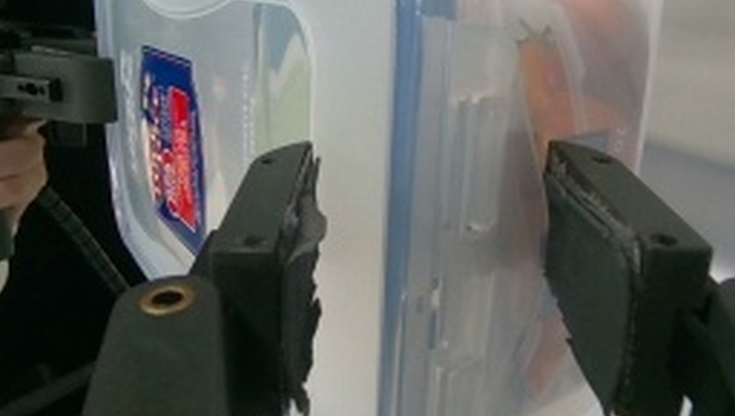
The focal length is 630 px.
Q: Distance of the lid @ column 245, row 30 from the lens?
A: 140 millimeters.
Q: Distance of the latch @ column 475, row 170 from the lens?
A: 86 millimeters.
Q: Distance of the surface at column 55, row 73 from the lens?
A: 217 millimeters.
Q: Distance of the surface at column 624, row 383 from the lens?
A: 76 millimeters.
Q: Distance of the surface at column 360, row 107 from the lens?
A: 92 millimeters.
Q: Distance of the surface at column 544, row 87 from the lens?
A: 97 millimeters.
